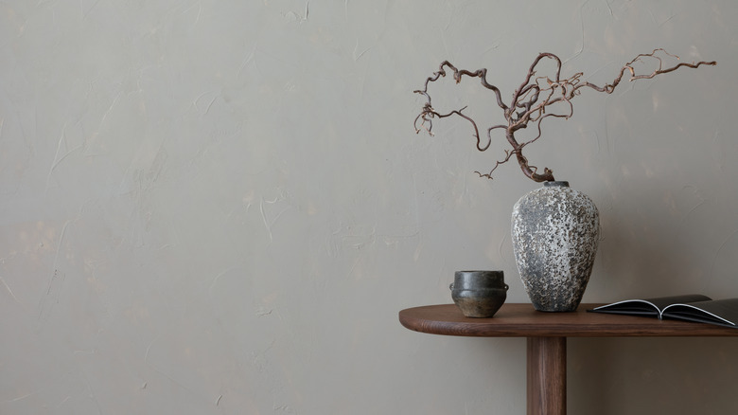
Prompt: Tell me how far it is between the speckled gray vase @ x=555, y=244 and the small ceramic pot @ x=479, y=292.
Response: 0.26 m.

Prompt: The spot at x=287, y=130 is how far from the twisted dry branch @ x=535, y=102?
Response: 0.73 m.

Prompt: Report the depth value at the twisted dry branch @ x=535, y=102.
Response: 2.40 m.

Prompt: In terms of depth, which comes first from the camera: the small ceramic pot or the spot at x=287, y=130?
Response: The small ceramic pot.

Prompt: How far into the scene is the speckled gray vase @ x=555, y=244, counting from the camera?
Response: 2.13 m.

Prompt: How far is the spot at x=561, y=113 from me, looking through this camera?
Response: 2.50 m.

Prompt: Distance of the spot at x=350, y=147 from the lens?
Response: 2.52 m.

